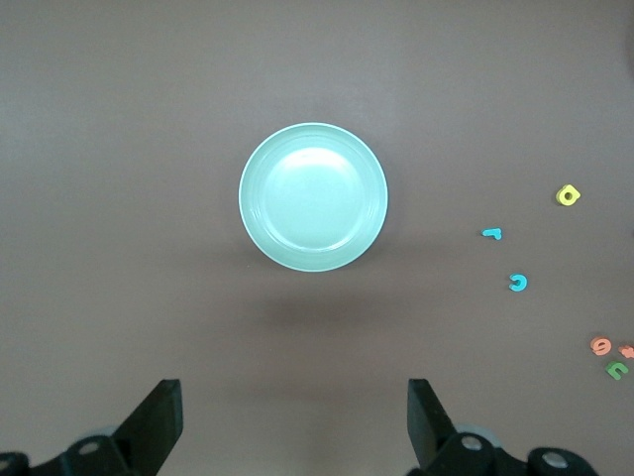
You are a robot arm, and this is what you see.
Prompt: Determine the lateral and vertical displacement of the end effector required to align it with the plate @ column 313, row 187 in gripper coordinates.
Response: 0.1 cm to the right, 10.4 cm up

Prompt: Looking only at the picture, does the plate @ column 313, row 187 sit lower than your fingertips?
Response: no

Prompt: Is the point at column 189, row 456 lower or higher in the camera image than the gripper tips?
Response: lower

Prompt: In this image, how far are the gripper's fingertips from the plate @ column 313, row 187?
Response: about 38.6 cm

